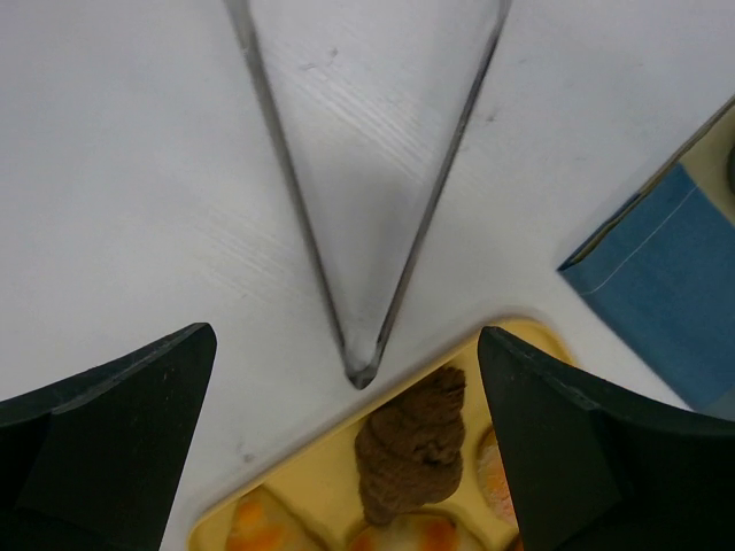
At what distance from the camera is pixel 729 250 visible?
0.276 m

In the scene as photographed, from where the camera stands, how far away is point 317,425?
0.308m

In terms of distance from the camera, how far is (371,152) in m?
0.260

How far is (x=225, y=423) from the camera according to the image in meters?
0.307

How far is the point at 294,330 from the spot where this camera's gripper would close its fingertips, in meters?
0.146

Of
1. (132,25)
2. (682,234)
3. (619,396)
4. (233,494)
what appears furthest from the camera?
(233,494)

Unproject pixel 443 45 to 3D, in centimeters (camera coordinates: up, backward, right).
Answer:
(13.1, -24.5, 4.4)

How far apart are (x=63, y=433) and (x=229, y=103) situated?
21.8 cm

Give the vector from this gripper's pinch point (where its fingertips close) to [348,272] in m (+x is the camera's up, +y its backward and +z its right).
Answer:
(0.023, -0.130, -0.003)

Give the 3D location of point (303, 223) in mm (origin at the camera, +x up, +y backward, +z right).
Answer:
(36, -270, -36)

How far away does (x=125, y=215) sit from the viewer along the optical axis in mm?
268

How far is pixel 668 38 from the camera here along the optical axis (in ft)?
0.808

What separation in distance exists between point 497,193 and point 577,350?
12.0 cm

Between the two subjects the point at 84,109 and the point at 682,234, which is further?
the point at 682,234

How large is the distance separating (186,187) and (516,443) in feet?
0.750

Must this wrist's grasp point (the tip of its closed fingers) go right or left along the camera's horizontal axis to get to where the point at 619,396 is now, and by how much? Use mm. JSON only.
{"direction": "right", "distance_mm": 56}

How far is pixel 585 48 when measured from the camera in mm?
247

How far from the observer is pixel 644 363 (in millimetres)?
300

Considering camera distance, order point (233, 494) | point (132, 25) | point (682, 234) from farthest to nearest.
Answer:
point (233, 494)
point (682, 234)
point (132, 25)

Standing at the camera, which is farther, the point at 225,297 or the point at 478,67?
the point at 225,297

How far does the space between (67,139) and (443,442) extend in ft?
0.927

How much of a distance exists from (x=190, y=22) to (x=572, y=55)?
21.1 cm

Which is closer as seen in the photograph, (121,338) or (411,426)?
(411,426)

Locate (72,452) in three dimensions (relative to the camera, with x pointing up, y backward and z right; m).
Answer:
(-0.030, -0.079, -0.051)

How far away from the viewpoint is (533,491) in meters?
0.104

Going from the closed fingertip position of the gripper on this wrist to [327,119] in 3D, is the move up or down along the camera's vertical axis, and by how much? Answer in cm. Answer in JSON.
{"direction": "up", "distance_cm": 11.0}

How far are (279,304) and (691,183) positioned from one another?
0.259 m
